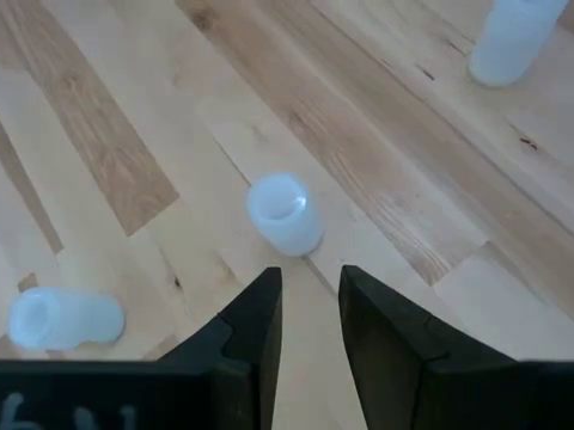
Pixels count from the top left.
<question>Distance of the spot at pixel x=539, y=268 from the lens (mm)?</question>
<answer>Around 218 mm.</answer>
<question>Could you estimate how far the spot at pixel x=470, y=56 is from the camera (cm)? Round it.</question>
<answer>Around 26 cm.</answer>
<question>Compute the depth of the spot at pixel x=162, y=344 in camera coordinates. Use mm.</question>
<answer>Around 244 mm.</answer>
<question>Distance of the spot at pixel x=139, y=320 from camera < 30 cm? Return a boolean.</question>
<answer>True</answer>
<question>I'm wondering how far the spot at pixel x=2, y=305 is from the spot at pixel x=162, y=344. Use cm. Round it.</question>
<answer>Around 13 cm.</answer>
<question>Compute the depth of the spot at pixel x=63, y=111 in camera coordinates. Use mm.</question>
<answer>Around 314 mm.</answer>
